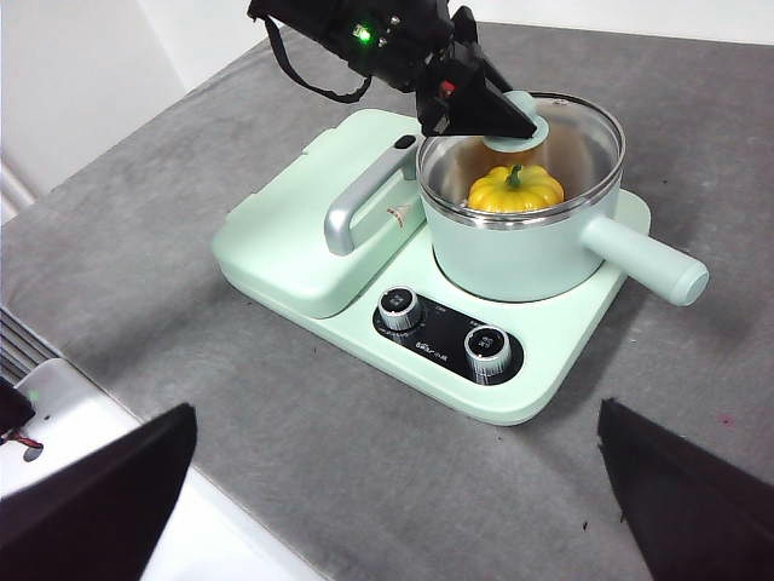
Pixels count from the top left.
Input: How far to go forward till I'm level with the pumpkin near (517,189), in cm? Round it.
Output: Approx. 35cm.
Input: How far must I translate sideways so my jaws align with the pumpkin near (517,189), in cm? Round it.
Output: 10cm to the right.
